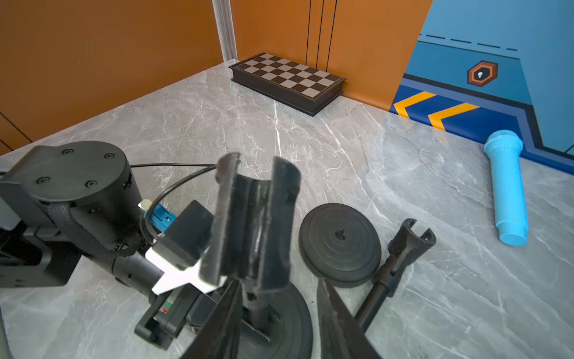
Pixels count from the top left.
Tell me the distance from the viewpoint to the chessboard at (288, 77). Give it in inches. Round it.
22 in
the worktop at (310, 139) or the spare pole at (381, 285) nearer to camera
the spare pole
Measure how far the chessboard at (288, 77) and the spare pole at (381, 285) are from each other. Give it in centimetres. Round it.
51 cm
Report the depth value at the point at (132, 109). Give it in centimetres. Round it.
53 cm
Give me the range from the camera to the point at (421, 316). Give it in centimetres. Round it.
23 cm
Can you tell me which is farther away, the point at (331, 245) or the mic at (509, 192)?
the mic at (509, 192)
